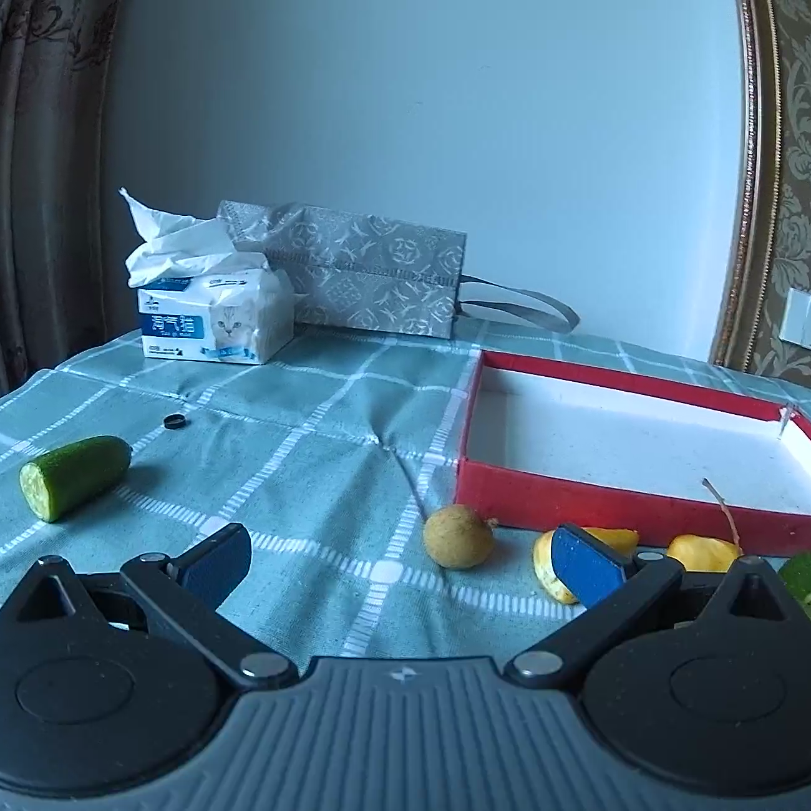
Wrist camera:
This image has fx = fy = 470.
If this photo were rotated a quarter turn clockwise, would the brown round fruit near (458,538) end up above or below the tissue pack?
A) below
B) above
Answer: A) below
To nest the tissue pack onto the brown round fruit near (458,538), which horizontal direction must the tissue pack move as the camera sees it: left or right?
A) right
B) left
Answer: A) right
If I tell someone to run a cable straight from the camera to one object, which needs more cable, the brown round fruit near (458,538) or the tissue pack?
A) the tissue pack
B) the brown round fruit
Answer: A) the tissue pack
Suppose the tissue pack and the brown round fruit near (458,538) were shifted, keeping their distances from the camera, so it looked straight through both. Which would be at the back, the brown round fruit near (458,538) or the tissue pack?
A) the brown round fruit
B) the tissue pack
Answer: B) the tissue pack
